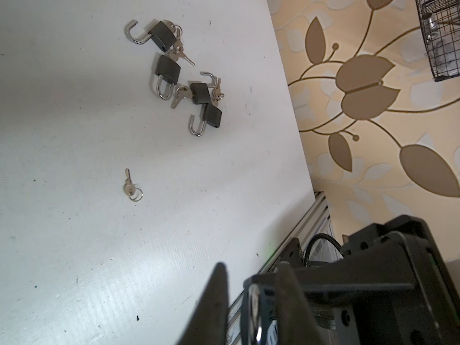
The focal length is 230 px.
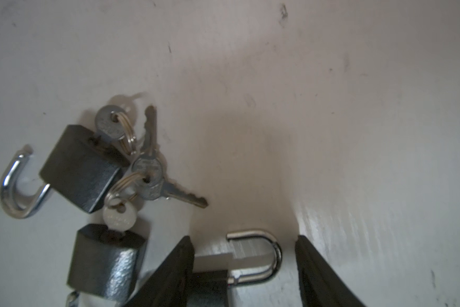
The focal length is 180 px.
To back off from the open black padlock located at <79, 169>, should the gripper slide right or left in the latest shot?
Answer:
right
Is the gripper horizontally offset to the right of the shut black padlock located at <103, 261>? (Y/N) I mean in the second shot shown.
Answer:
Y
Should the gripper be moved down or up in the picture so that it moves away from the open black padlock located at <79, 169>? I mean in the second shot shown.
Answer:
down
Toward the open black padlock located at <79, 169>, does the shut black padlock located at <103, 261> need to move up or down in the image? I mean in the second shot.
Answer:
up
